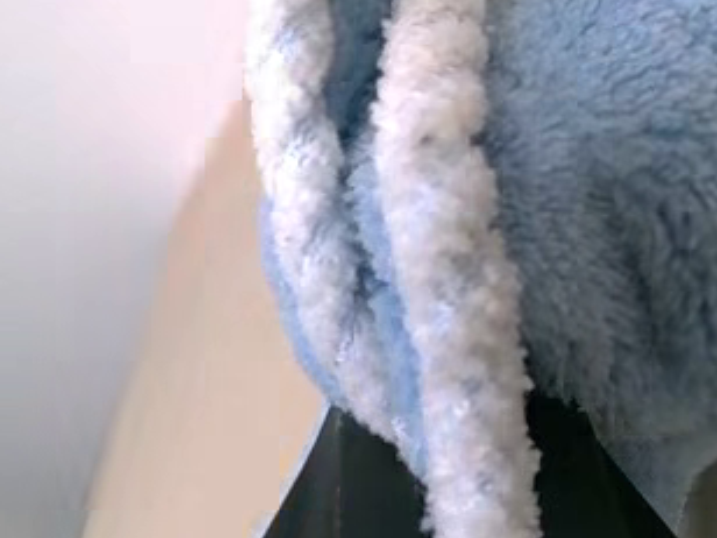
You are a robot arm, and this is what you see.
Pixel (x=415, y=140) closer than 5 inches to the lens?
yes
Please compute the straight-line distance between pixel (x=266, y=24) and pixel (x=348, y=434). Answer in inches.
about 1.2 inches
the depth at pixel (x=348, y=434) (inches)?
about 2.6 inches
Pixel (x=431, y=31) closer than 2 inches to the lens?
no
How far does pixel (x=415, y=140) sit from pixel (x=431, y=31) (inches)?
about 0.5 inches
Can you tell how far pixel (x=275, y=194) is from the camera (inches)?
about 2.7 inches
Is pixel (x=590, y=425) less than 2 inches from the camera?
no
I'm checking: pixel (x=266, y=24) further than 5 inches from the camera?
no
